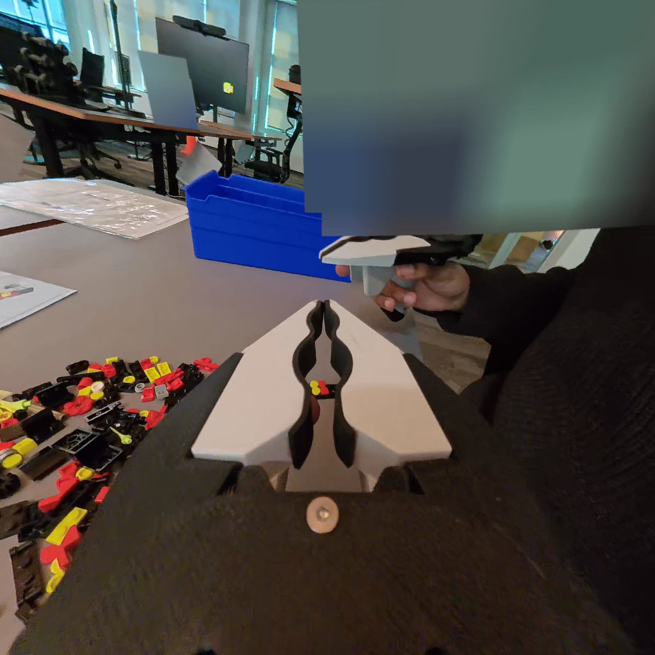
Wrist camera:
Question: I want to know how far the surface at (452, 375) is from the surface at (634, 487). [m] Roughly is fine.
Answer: Straight line: 1.58 metres.

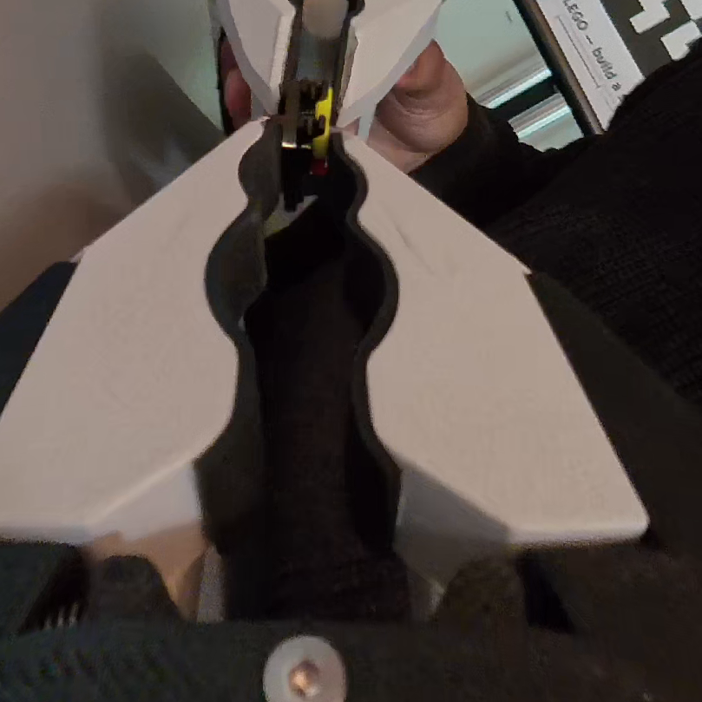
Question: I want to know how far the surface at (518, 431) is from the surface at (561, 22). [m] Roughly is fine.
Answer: Straight line: 0.86 metres.

